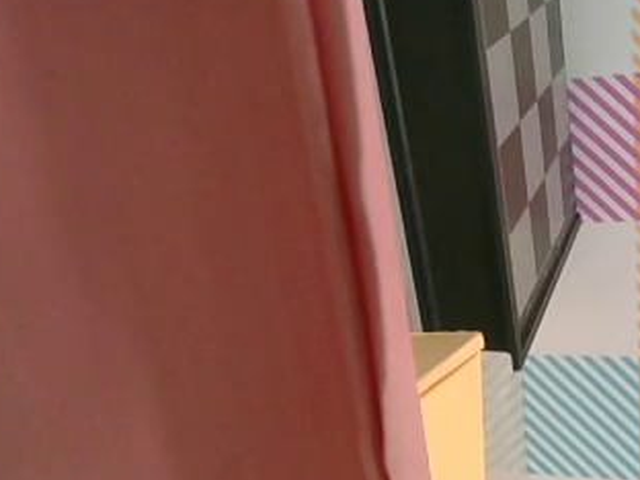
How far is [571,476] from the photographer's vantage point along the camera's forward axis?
528 millimetres

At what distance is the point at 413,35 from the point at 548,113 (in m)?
0.14

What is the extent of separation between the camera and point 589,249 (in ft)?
1.63

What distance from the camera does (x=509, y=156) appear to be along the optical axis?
0.35 m

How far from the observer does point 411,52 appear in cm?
31.9

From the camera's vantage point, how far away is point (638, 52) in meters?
0.47

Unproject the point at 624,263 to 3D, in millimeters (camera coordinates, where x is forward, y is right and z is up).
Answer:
(489, 191, -14)

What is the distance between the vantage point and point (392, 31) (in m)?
0.32

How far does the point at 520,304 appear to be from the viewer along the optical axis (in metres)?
0.36

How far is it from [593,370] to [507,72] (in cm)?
24.6

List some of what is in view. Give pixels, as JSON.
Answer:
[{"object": "box", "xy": [40, 251]}]

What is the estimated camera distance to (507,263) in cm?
34.0

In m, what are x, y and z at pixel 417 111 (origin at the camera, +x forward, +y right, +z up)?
(0.327, 0.040, 0.051)

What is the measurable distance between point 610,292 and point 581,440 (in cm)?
10.6
